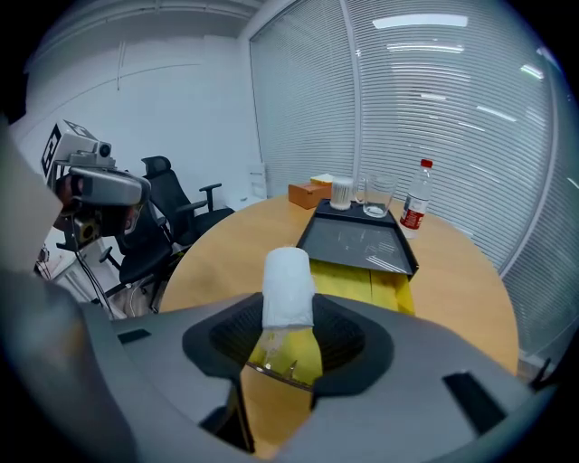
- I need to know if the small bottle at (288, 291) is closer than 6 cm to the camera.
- No.
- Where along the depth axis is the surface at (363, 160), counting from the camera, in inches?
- Around 28.4 in.
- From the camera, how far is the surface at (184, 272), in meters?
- Around 0.281 m.
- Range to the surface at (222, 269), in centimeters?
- Around 29.2 cm.
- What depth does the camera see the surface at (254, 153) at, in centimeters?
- Around 147.1 cm.
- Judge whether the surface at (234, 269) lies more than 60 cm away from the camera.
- No.
